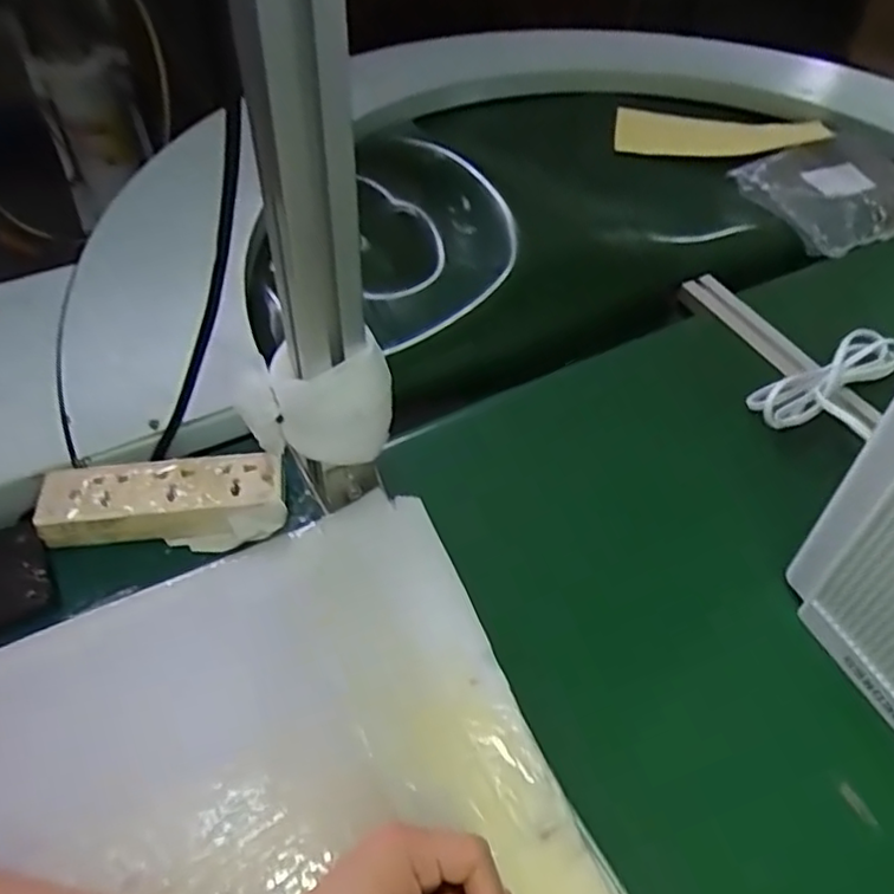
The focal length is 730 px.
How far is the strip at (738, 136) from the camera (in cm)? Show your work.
Edges: (615, 123), (828, 138)
Actual span ≈ 28.9 cm
Span in pixels = √((828 − 615)² + (138 − 123)²) = 214 px
Distance = focal length × actual span ÷ span in pixels = 730 × 28.9 ÷ 214 = 98.6 cm
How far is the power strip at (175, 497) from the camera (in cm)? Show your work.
Edges: (33, 517), (284, 499)
Actual span ≈ 18.8 cm
Span in pixels = √((284 − 33)² + (517 − 499)²) = 252 px
Distance = focal length × actual span ÷ span in pixels = 730 × 18.8 ÷ 252 = 54.5 cm
